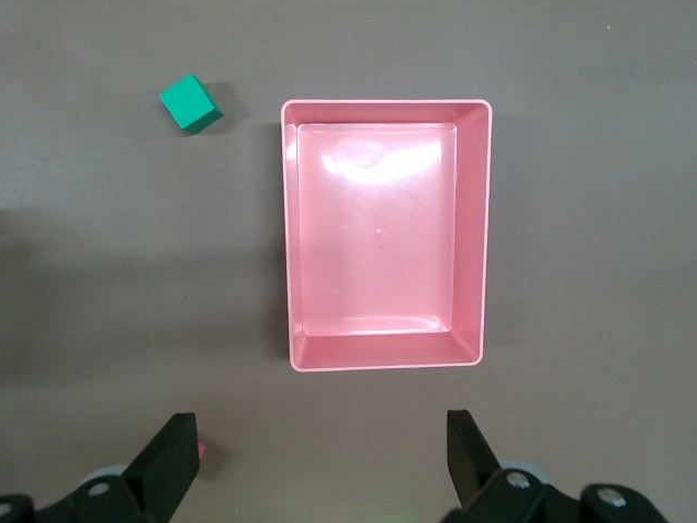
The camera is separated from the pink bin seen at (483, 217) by 50.6 cm.
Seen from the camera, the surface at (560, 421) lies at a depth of 66.2 cm.
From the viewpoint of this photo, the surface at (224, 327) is 61.1 cm away.
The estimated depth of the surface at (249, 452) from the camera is 64.6 cm.
